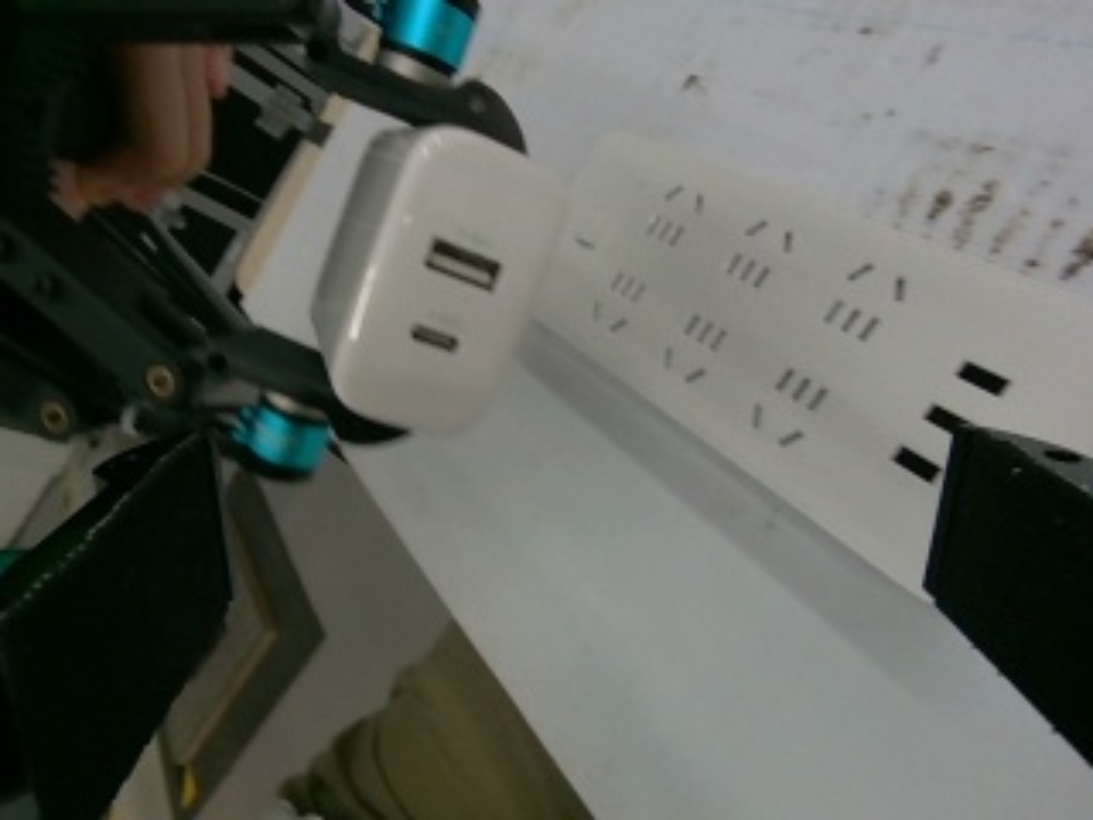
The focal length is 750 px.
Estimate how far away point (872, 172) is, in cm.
26.1
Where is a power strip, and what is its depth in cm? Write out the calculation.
Pixel: (821, 339)
Opposite edges: (785, 500), (887, 228)
Size in the image = √((887 - 785)² + (500 - 228)²) = 290 px
True size ≈ 8.8 cm
Depth = focal length · true size / size in the image = 750 · 8.8 / 290 = 22.8 cm
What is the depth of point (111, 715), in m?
0.071
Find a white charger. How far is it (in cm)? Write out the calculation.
Pixel: (442, 251)
Opposite edges: (374, 418), (485, 139)
Size in the image = √((485 - 374)² + (418 - 139)²) = 300 px
True size ≈ 4.6 cm
Depth = focal length · true size / size in the image = 750 · 4.6 / 300 = 11.5 cm
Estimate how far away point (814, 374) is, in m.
0.224
